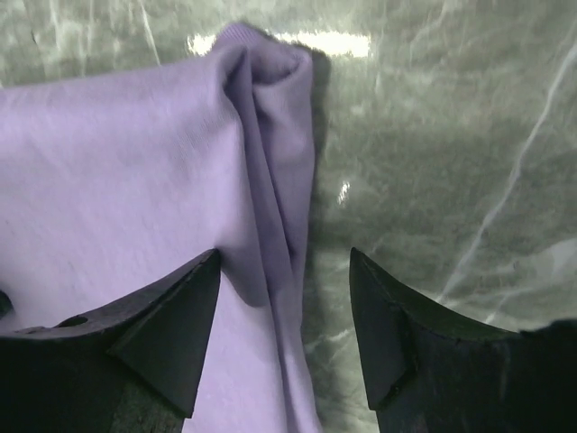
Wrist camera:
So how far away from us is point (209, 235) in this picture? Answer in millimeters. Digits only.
142
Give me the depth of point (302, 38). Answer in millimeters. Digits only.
120
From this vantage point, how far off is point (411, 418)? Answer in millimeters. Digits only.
73
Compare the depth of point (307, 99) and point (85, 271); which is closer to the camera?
point (307, 99)
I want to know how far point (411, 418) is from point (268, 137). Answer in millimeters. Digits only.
92
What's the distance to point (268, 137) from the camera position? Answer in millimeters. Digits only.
123
